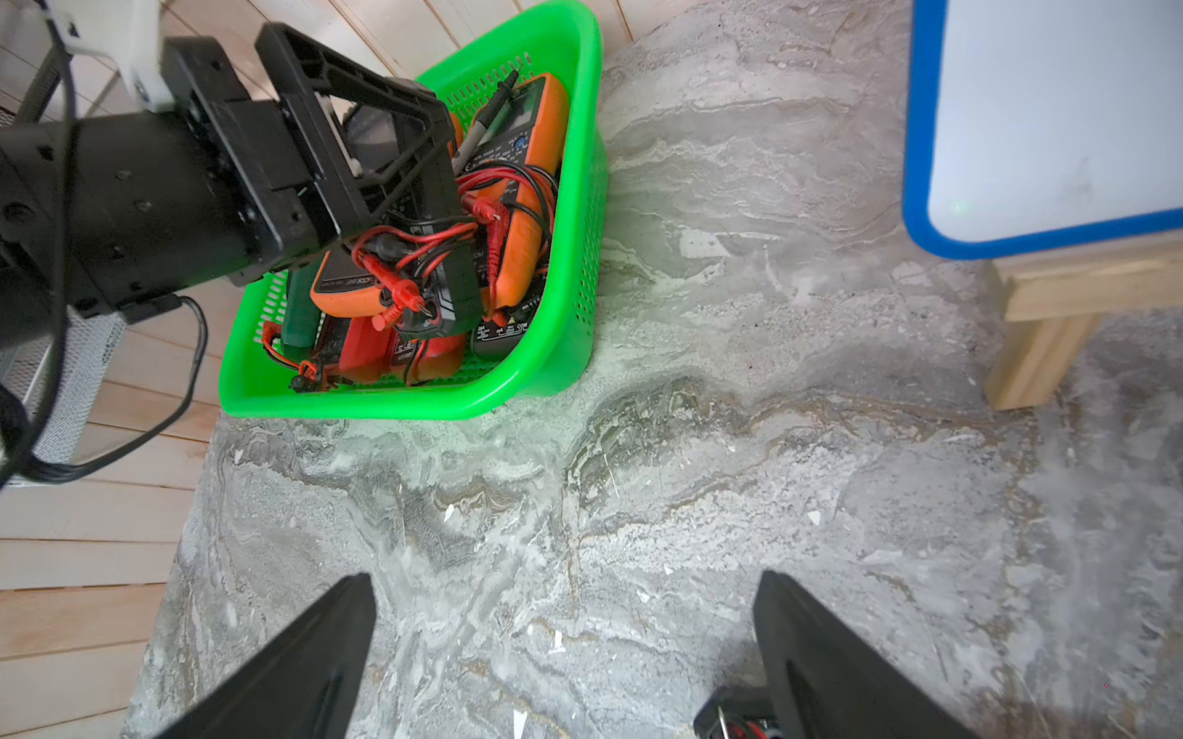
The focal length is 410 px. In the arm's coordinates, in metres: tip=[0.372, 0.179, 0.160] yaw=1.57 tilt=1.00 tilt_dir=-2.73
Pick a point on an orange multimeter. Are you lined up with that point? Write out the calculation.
Orange multimeter: at (524, 137)
Going straight down, the gripper lands at: (724, 580)
Error right in the image ≈ -0.074 m
Error up in the image ≈ 0.252 m
Image right, in the arm's axes = (cos(yaw), sin(yaw)) = (cos(1.57), sin(1.57)) = (0.001, 1.000)
Image up, in the arm's axes = (-sin(yaw), cos(yaw)) = (-1.000, 0.001)
Move = error right · image right + error up · image up = -0.074 · (0.001, 1.000) + 0.252 · (-1.000, 0.001) = (-0.252, -0.074) m
Goal = tip + move = (0.372, 0.179) + (-0.252, -0.074) = (0.120, 0.105) m
Distance to move = √((-0.252)² + (-0.074)²) = 0.263 m
Lined up (within 0.02 m)? 0.263 ≥ 0.02, so no
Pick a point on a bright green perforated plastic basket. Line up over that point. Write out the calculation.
Bright green perforated plastic basket: at (548, 39)
Going straight down, the gripper lands at: (724, 580)
Error right in the image ≈ -0.051 m
Error up in the image ≈ 0.318 m
Image right, in the arm's axes = (cos(yaw), sin(yaw)) = (cos(1.57), sin(1.57)) = (0.001, 1.000)
Image up, in the arm's axes = (-sin(yaw), cos(yaw)) = (-1.000, 0.001)
Move = error right · image right + error up · image up = -0.051 · (0.001, 1.000) + 0.318 · (-1.000, 0.001) = (-0.318, -0.051) m
Goal = tip + move = (0.372, 0.179) + (-0.318, -0.051) = (0.054, 0.128) m
Distance to move = √((-0.318)² + (-0.051)²) = 0.322 m
Lined up before the move (within 0.02 m)? 0.322 ≥ 0.02, so no
